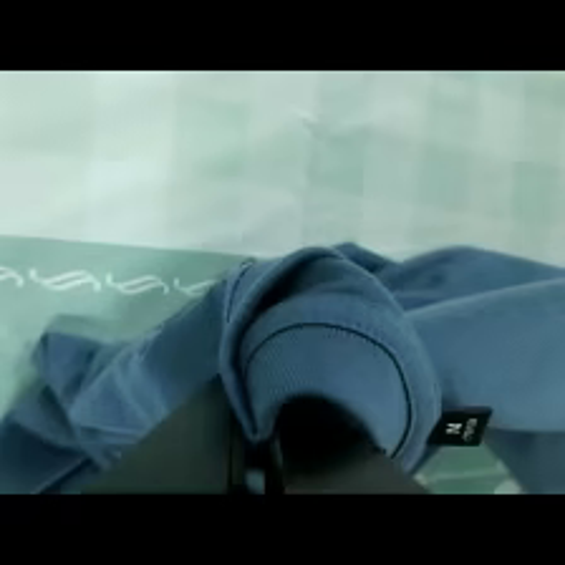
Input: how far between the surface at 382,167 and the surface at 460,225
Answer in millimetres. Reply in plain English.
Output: The surface at 382,167 and the surface at 460,225 sit about 72 mm from each other.
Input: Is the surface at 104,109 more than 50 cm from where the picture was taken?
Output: nope
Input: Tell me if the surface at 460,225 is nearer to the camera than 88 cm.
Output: yep
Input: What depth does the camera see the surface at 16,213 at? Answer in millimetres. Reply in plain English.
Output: The distance between the lens and the surface at 16,213 is 281 mm.
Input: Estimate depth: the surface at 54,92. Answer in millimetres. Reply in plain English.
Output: In camera coordinates, the surface at 54,92 has a depth of 286 mm.
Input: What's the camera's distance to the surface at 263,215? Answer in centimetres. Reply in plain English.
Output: The distance from the camera to the surface at 263,215 is 33.5 cm.
